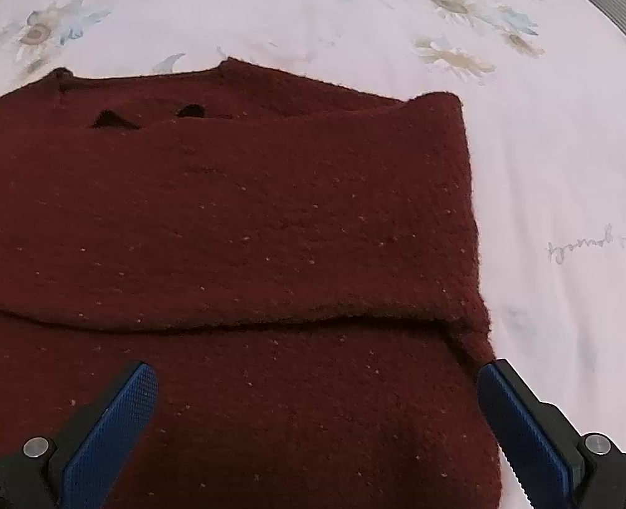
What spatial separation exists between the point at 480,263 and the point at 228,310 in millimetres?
150

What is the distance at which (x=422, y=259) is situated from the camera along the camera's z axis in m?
0.204

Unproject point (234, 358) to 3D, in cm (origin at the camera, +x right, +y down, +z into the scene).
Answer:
(-3.9, 5.2, 18.5)

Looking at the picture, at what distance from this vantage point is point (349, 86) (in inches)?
11.49

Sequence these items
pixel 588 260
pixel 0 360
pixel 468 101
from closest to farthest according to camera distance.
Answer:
pixel 0 360, pixel 588 260, pixel 468 101

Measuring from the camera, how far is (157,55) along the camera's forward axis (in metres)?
0.312

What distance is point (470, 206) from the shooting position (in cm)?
21.5

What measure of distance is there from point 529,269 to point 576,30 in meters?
0.496

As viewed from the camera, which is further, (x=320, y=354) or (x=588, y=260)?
(x=588, y=260)

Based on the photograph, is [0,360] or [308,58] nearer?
[0,360]

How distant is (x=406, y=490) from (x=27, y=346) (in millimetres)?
221

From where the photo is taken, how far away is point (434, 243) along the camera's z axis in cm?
20.6

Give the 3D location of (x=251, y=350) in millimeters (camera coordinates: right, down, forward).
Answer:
(-31, 48, 187)

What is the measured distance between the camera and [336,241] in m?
0.213

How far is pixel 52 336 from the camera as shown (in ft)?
0.599

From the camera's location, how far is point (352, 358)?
7.32 inches

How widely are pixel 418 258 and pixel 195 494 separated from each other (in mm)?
167

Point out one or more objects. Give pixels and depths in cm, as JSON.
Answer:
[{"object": "sweater", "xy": [203, 230], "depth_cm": 21.7}, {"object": "bed cover", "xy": [577, 168], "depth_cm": 26.6}]
